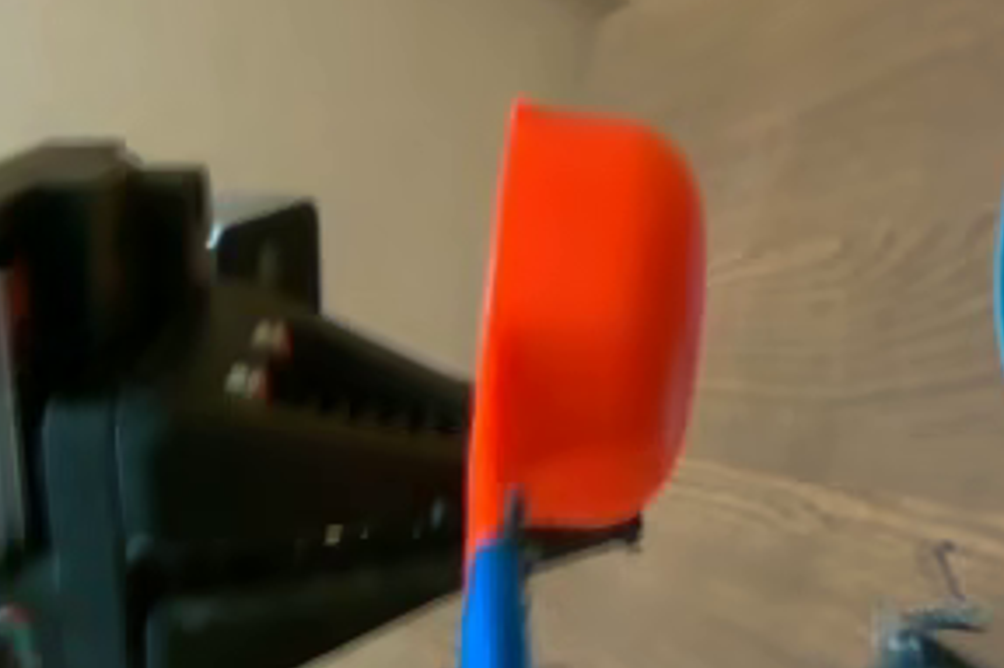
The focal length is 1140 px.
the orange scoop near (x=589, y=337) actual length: 5.4cm
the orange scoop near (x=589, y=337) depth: 13.9cm
